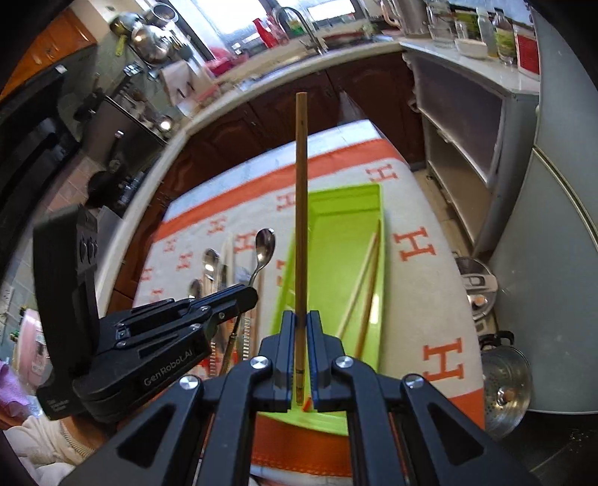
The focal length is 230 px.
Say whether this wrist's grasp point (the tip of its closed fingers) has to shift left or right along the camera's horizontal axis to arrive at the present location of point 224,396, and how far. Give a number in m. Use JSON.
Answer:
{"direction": "left", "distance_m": 0.025}

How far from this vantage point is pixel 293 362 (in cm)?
8.3

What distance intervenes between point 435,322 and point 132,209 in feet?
2.811

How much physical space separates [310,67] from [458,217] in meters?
0.922

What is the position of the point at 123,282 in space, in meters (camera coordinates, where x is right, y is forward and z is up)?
(-0.537, 0.540, -0.075)

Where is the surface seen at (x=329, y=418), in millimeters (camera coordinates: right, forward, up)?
(32, 201, -172)

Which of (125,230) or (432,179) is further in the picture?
(432,179)

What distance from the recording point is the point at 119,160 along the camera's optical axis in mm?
654

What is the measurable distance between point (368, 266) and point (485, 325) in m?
0.700

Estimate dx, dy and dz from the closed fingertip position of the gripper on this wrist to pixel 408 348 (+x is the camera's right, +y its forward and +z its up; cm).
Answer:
(11.6, 8.2, -6.1)

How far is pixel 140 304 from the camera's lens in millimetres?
471

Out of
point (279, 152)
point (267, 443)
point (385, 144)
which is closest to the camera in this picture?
point (267, 443)

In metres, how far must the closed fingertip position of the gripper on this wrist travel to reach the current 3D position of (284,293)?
0.139

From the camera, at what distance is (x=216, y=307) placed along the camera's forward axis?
0.149 meters

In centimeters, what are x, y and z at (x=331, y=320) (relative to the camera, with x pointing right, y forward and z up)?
(3.9, 26.7, -7.6)

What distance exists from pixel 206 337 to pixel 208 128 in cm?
110.3

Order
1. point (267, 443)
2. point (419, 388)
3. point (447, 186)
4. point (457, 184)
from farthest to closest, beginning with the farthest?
point (447, 186) → point (457, 184) → point (267, 443) → point (419, 388)

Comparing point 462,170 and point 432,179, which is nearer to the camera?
point 462,170

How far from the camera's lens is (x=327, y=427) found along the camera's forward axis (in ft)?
0.559

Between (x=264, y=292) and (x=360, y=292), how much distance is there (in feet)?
0.461

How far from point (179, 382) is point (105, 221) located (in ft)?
2.536

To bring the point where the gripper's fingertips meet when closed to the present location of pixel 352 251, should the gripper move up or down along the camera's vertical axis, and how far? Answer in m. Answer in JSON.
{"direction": "up", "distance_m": 0.045}

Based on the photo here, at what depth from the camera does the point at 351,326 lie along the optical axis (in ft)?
0.827

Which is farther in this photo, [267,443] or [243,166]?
[243,166]

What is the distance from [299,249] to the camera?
113 mm

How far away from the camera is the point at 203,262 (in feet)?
1.327

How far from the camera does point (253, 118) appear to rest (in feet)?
2.921
